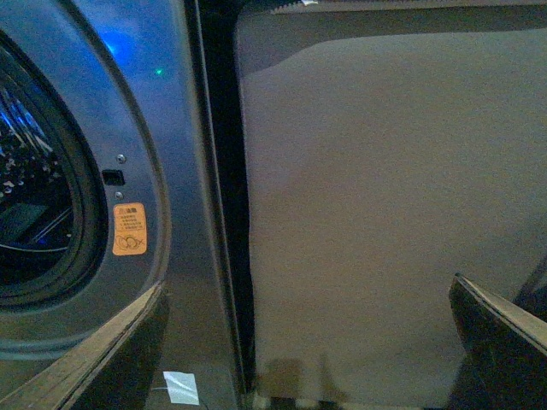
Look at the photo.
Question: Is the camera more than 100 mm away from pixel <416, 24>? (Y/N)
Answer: Y.

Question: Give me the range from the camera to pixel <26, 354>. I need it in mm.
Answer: About 425 mm.

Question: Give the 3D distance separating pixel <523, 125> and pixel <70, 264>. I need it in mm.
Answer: About 431 mm.

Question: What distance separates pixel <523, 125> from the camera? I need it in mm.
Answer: About 258 mm.

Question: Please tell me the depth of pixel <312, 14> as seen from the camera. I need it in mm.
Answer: About 233 mm.

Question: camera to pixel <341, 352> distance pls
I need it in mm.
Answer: About 419 mm.

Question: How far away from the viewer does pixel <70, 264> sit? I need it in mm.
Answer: About 351 mm.

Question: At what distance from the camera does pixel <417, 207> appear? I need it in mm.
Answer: About 302 mm.

